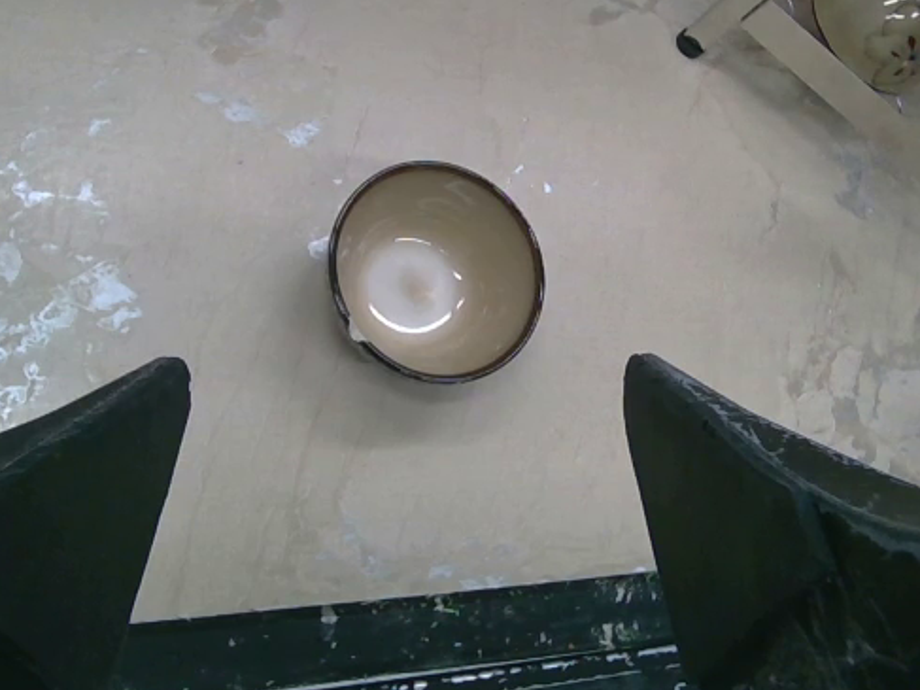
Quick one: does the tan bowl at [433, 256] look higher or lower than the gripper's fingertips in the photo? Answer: In the photo, the tan bowl at [433, 256] appears higher than the gripper's fingertips.
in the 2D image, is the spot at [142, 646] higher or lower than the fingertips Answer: In the 2D image, the spot at [142, 646] appears lower than the fingertips.
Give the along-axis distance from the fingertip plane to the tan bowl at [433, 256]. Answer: Still 19.2 centimeters.
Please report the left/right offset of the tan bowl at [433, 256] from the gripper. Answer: For the tan bowl at [433, 256]: 0.3 centimeters to the right.
